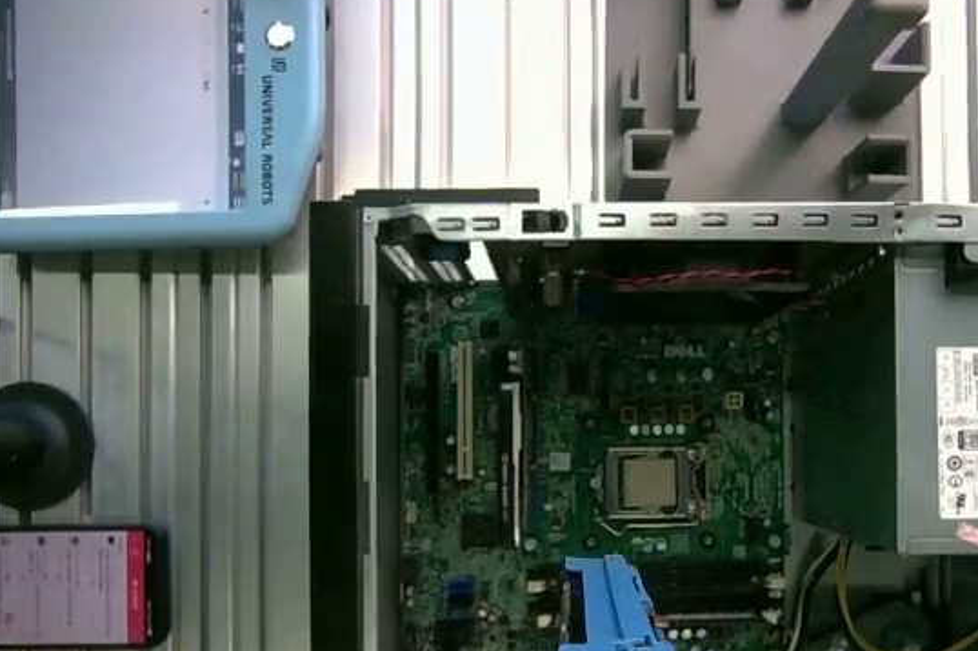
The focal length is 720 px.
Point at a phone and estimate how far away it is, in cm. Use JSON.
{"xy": [71, 586], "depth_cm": 45.7}
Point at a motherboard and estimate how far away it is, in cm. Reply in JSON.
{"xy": [564, 431], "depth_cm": 46.0}
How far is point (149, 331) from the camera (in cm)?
47.4
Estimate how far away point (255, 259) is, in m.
0.474
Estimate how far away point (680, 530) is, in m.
0.461
